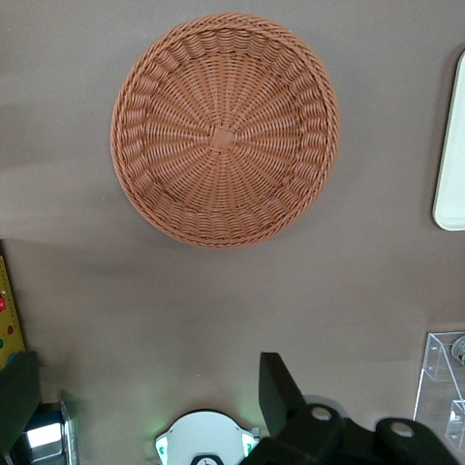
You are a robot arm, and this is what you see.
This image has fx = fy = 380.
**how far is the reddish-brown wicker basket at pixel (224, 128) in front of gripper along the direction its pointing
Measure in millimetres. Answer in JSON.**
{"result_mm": 385}

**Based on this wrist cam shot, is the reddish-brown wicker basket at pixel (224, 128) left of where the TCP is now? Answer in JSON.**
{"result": false}

